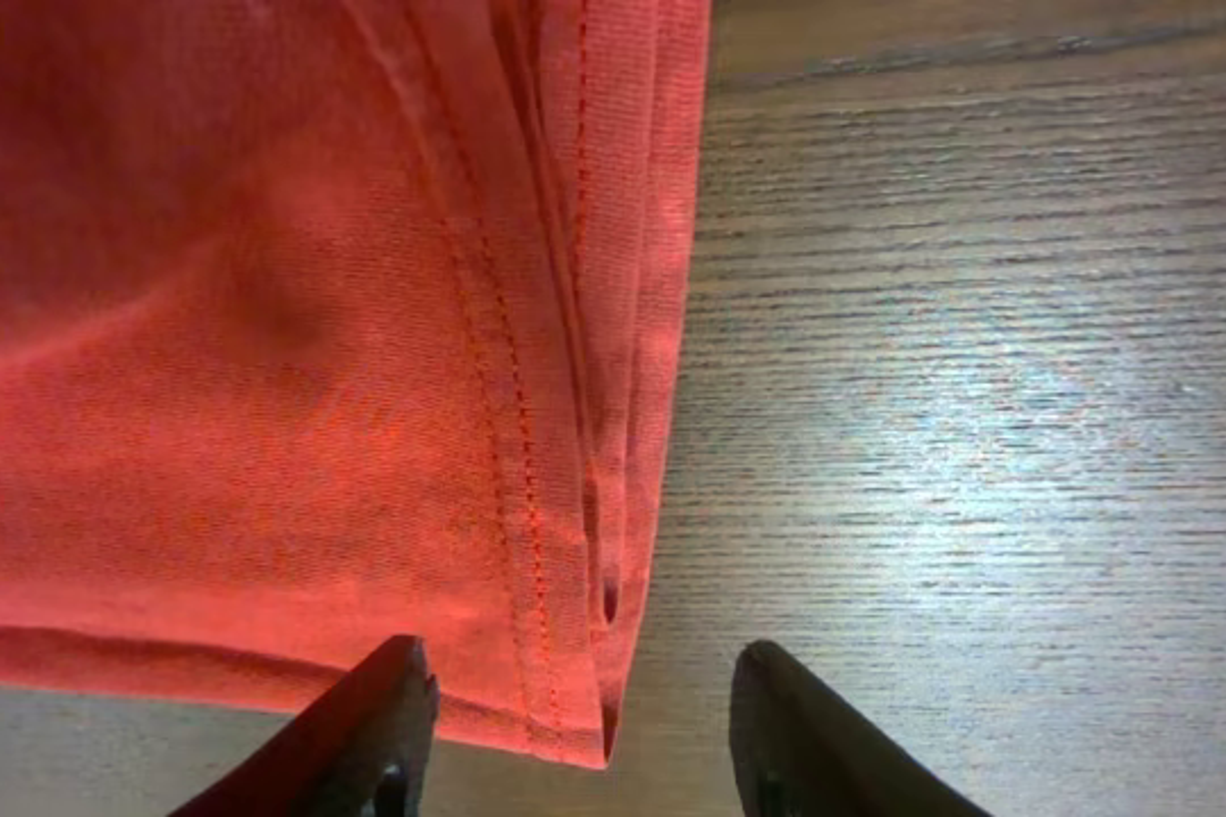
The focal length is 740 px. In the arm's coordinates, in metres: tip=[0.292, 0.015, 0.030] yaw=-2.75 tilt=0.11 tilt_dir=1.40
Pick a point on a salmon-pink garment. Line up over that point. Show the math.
Salmon-pink garment: pixel (275, 234)
Where the gripper would land: (590, 523)
Offset right in the image ≈ -0.046 m
Offset up in the image ≈ 0.046 m
Image right, in the arm's axes = (cos(yaw), sin(yaw)) = (cos(-2.75), sin(-2.75)) = (-0.924, -0.382)
Image up, in the arm's axes = (-sin(yaw), cos(yaw)) = (0.382, -0.924)
Move = offset right * image right + offset up * image up = -0.046 * (-0.924, -0.382) + 0.046 * (0.382, -0.924) = (0.060, -0.025) m
New position = tip + move = (0.292, 0.015) + (0.060, -0.025) = (0.352, -0.010) m
Length of the move = sqrt(0.060^2 + (-0.025)^2) = 0.065 m
Lined up before the move (within 0.02 m)? 0.065 >= 0.02, so no
